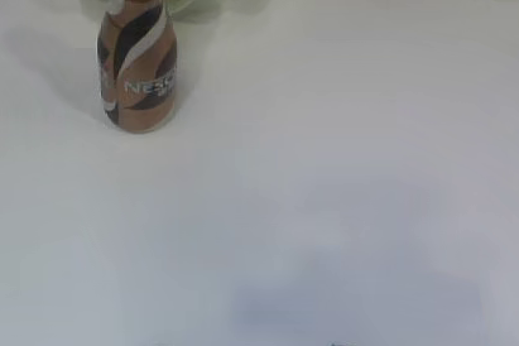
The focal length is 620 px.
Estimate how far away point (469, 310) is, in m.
0.492
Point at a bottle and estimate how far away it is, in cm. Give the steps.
Position in the image: (138, 38)
Edge pixels: (99, 39), (176, 39)
Apparent size = 176 - 99 = 77 px
Physical size ≈ 5.5 cm
Distance = focal length × physical size / apparent size = 620 × 5.5 / 77 = 44.3 cm
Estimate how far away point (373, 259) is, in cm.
49.7
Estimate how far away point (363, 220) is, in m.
0.511
